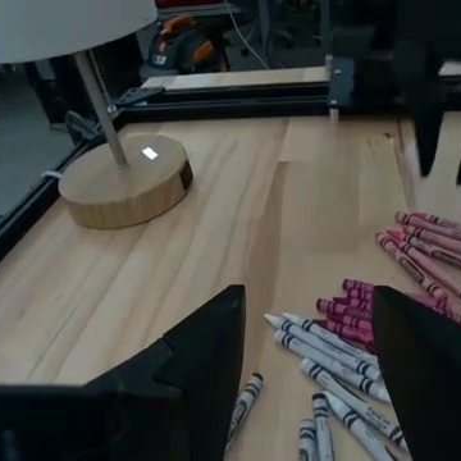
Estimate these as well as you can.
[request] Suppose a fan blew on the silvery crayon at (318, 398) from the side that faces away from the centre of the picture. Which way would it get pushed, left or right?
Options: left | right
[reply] left
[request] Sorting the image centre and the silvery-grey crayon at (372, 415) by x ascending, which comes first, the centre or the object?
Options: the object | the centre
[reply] the centre
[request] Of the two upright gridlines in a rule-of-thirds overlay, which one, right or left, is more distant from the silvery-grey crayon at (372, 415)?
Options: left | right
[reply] left
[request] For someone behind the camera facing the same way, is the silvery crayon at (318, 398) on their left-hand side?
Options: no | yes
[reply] no
